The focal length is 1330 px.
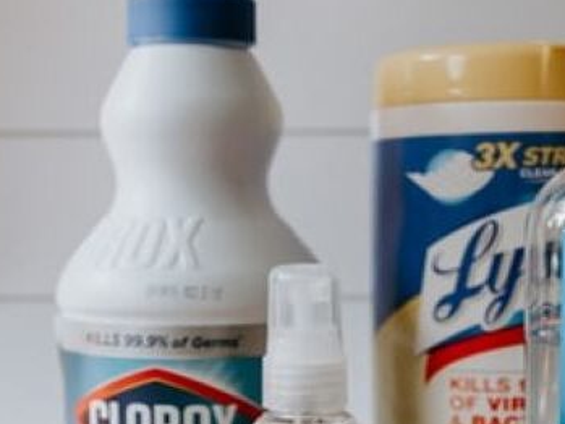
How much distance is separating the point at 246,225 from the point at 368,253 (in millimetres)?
216

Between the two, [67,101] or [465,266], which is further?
[67,101]

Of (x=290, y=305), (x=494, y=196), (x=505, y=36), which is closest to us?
(x=290, y=305)

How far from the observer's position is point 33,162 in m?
0.83

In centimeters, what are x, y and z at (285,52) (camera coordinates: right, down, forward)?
(0, -9, 81)

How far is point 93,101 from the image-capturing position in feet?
2.70

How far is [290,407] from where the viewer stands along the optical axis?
1.70ft

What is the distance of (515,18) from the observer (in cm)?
79

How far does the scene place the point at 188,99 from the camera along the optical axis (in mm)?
602

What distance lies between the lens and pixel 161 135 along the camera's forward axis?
0.60 metres

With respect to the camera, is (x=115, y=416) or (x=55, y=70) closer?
(x=115, y=416)

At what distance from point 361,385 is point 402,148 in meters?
0.22

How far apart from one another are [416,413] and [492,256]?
89 mm

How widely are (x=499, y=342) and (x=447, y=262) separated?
1.8 inches

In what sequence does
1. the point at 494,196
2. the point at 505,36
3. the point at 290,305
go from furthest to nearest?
the point at 505,36
the point at 494,196
the point at 290,305

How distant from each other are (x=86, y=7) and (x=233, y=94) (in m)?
0.24

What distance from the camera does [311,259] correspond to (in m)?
0.62

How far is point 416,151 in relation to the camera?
65cm

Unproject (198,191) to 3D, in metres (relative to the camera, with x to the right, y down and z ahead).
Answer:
(-0.04, -0.01, 0.61)

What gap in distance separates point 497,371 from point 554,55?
0.15 metres

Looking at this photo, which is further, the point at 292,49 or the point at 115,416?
the point at 292,49

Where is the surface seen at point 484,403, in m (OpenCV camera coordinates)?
(0.10, 0.09, 0.63)

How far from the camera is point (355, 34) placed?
803 mm
